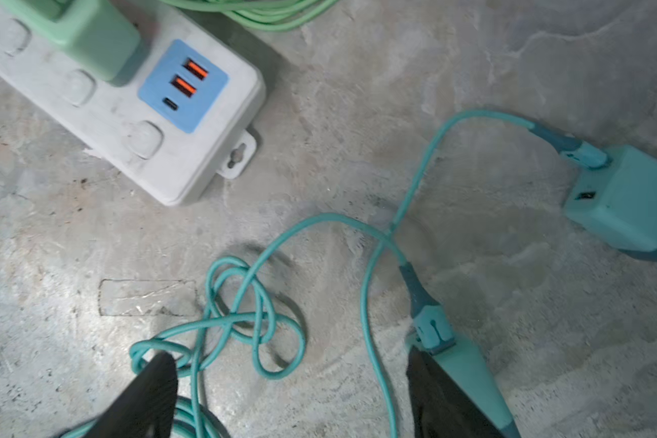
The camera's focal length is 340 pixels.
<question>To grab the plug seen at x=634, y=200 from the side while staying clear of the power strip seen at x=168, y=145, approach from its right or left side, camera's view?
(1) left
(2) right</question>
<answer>(2)</answer>
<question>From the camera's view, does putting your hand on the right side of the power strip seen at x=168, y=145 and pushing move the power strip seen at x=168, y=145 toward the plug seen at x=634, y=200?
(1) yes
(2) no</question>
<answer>(2)</answer>
